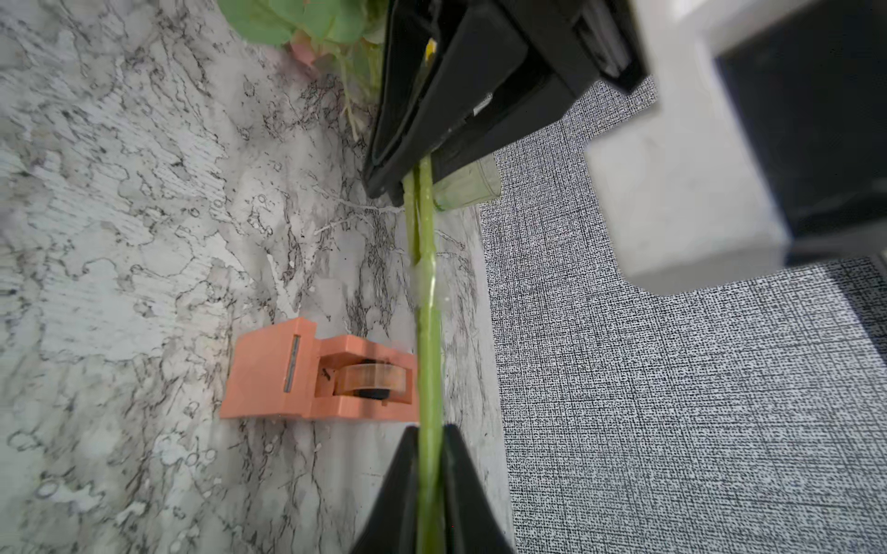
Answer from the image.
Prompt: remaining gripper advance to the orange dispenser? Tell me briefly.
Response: Still 5.4cm.

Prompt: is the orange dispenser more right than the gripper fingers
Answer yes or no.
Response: no

